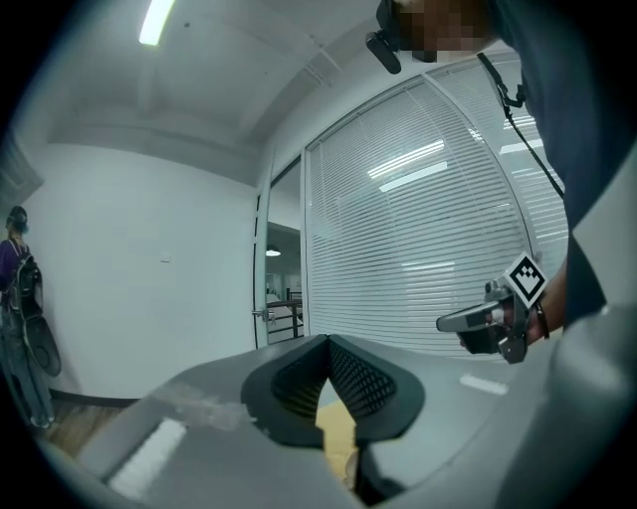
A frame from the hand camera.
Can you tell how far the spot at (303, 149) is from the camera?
121 centimetres.
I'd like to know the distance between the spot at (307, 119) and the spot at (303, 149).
Close to 42 centimetres.
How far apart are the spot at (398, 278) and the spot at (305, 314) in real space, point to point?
That's roughly 66 centimetres.
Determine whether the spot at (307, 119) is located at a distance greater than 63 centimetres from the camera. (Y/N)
Y.
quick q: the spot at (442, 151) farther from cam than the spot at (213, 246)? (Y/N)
N.
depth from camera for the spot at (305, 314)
Depth: 99 centimetres.
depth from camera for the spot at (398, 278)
The camera is 63 centimetres from the spot at (398, 278).
